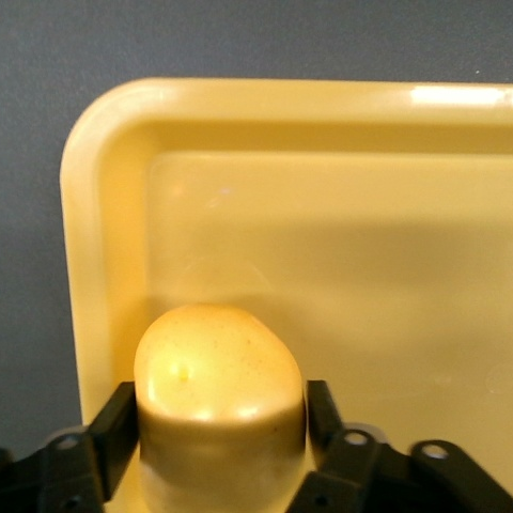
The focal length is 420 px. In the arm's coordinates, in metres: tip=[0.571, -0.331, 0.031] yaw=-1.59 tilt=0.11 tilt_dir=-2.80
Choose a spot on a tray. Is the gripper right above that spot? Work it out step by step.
Tray: pixel (400, 224)
Where the gripper would land: (224, 417)
Offset right in the image ≈ 0.082 m
Offset up in the image ≈ 0.071 m
Image right, in the arm's axes = (cos(yaw), sin(yaw)) = (cos(-1.59), sin(-1.59)) = (-0.019, -1.000)
Image up, in the arm's axes = (-sin(yaw), cos(yaw)) = (1.000, -0.019)
Move = offset right × image right + offset up × image up = 0.082 × (-0.019, -1.000) + 0.071 × (1.000, -0.019) = (0.069, -0.083) m
Target = tip + move = (0.571, -0.331) + (0.069, -0.083) = (0.640, -0.414) m
Distance to move = √(0.069² + (-0.083)²) = 0.108 m
Lined up (within 0.02 m)? 0.108 ≥ 0.02, so no
